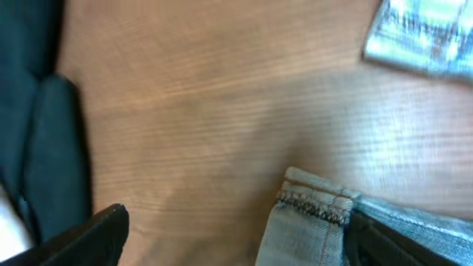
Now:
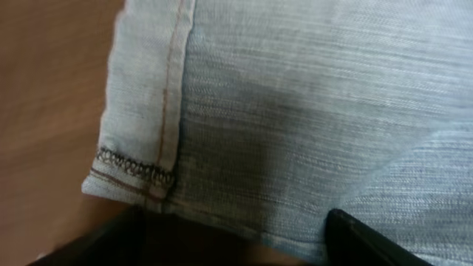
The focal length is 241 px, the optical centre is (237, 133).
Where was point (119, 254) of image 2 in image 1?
on the gripper
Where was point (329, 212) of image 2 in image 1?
on the gripper
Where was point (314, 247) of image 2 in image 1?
out of view
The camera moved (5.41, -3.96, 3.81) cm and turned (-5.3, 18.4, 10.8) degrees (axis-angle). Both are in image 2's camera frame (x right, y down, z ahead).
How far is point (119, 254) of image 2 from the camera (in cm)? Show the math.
Same point in image 1: it moves with the camera, so can't triangulate
Depth by eye: about 7.7 cm
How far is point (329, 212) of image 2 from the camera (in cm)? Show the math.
Same point in image 1: it moves with the camera, so can't triangulate
Depth by eye: about 9.3 cm
